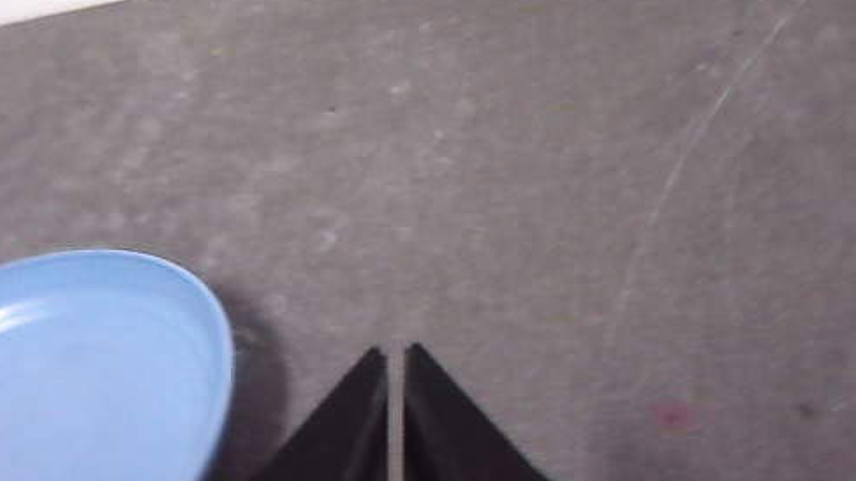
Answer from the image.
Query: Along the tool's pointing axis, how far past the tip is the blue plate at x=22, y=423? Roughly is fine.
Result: 15 centimeters
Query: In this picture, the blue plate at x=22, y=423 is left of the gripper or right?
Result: left
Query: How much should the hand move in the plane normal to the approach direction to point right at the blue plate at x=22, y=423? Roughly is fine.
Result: left by 14 centimeters; down by 12 centimeters
